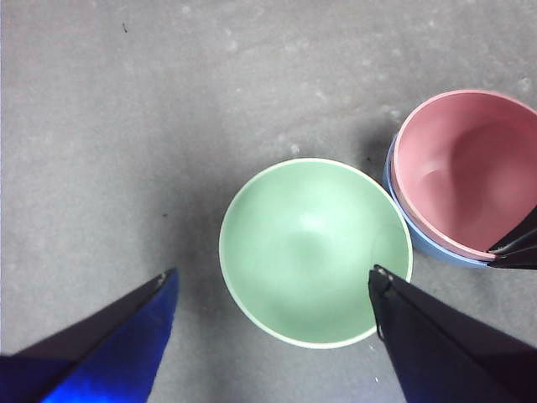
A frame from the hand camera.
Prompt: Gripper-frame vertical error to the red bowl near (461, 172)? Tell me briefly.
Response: Move 3.7 cm down.

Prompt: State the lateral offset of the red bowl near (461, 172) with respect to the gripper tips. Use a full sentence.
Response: The left/right gap between the gripper fingers and the red bowl near (461, 172) measures 19.2 cm to the right.

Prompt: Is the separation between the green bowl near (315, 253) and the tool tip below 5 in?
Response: No

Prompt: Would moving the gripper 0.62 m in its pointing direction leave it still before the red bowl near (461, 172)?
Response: No

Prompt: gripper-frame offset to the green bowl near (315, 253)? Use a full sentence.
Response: Move 3.8 cm to the right, 10.1 cm down and 20.7 cm forward.

